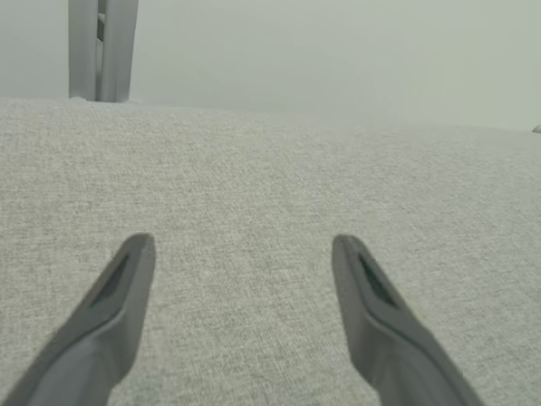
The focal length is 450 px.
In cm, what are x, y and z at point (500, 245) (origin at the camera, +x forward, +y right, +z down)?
(25.6, 12.9, 2.4)

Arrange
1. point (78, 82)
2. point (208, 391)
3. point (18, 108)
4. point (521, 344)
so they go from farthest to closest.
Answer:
point (78, 82), point (18, 108), point (521, 344), point (208, 391)

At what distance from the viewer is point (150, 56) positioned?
22.67 inches

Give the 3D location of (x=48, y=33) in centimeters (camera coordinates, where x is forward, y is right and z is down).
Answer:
(50.0, -25.9, -20.0)

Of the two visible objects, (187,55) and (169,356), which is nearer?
(169,356)

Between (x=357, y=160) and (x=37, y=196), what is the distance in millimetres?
200

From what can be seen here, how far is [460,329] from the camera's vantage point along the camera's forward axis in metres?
0.189

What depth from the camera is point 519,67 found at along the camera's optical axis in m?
0.896

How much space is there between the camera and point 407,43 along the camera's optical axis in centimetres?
74.4

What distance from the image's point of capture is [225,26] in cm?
59.5

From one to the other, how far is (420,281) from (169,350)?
0.123 meters

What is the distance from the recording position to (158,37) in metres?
0.566

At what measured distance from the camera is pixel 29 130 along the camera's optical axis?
0.764 feet

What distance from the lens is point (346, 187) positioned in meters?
0.262

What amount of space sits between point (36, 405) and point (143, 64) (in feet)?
1.891

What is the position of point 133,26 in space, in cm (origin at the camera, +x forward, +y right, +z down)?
(54.5, -17.0, -22.1)

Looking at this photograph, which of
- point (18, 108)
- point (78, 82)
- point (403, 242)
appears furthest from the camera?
point (78, 82)

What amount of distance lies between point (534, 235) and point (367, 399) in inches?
7.51

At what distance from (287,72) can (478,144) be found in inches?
13.42

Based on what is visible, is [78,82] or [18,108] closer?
[18,108]

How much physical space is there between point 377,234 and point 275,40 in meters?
0.481

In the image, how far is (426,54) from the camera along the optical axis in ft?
2.550

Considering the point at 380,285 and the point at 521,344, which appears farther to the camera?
the point at 521,344
